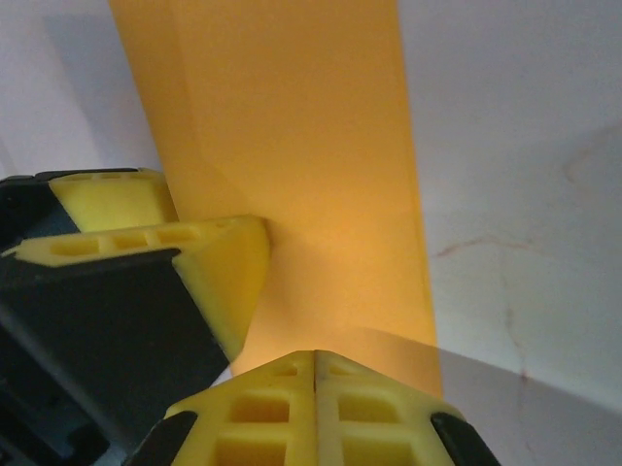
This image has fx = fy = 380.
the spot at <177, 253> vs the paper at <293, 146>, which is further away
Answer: I think the paper at <293, 146>.
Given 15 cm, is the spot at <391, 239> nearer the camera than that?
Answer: yes
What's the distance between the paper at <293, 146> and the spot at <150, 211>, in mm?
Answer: My estimate is 86 mm.
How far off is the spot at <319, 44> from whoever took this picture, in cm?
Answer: Maybe 9.1 cm.
